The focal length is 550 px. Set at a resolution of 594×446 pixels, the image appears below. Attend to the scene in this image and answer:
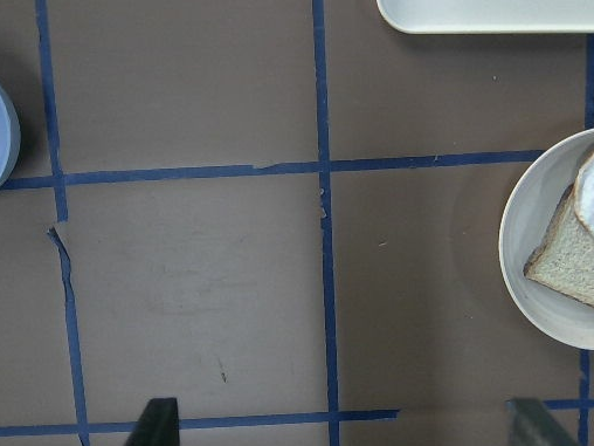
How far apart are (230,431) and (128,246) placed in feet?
0.69

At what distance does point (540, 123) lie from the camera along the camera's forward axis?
18.96 inches

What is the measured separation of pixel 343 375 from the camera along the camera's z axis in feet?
1.76

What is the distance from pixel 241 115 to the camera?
1.572ft

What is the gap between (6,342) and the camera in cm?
52.6

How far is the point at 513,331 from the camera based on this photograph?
0.53 meters

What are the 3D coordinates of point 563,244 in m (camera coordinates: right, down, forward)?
(0.238, 0.019, 0.486)

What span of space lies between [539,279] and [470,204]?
0.09 metres

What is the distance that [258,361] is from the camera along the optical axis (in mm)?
531

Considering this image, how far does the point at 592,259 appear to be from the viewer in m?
0.49

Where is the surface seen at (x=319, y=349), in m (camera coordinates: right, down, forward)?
(0.022, 0.122, 0.529)

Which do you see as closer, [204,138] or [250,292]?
[204,138]

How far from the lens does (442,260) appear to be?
0.51 metres

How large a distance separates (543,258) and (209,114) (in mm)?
323

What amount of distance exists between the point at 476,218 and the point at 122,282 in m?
0.33

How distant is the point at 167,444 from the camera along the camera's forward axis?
0.13 m

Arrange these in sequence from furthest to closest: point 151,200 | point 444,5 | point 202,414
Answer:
point 202,414 > point 151,200 > point 444,5

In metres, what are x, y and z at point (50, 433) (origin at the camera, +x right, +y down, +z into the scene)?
(-0.244, 0.209, 0.548)

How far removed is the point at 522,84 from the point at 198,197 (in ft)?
0.99

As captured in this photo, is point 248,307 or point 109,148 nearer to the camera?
point 109,148

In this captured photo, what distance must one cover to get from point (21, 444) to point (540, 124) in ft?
1.91

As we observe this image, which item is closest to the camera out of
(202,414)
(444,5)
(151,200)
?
(444,5)

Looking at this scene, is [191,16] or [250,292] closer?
[191,16]
